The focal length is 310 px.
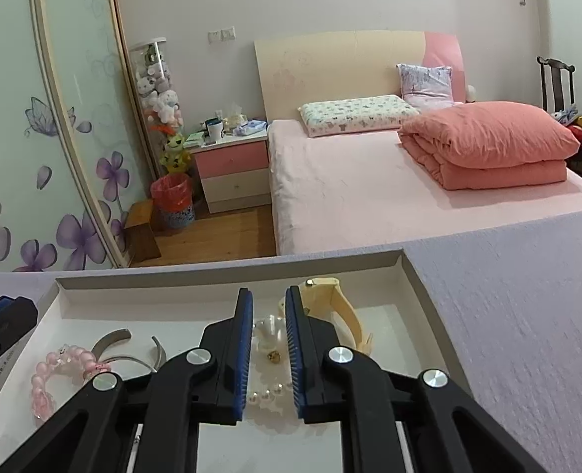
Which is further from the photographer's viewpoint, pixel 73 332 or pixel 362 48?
pixel 362 48

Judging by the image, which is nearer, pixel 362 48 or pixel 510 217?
pixel 510 217

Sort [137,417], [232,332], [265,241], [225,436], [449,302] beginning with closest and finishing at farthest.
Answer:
[137,417], [232,332], [225,436], [449,302], [265,241]

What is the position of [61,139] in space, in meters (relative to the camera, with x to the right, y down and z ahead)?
(-1.056, -0.438, 1.078)

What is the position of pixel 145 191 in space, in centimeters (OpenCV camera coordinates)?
(-100.6, -30.7, 194.7)

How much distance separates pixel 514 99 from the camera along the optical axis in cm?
196.7

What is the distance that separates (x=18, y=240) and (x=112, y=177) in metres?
0.807

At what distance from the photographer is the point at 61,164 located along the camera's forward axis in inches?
42.68

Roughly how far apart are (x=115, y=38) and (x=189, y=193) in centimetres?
122.8

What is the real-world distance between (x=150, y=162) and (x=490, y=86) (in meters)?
2.758

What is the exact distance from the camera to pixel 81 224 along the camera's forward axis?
1.229m

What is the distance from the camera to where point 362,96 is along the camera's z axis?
1.881 metres

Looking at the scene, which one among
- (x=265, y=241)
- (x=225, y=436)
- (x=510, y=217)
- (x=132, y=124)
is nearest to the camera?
(x=225, y=436)

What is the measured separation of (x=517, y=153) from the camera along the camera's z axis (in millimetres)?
850

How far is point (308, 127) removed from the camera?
1.618 meters

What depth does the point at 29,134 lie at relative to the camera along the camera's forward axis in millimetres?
857

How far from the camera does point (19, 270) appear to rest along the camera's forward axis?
2.580 ft

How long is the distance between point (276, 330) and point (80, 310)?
202mm

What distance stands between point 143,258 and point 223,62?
1.358 metres

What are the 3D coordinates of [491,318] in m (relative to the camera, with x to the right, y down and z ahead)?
(0.159, 0.066, 0.199)

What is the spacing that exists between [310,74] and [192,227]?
4.065 feet

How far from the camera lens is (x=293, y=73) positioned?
5.851ft

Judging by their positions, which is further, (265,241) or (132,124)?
(132,124)
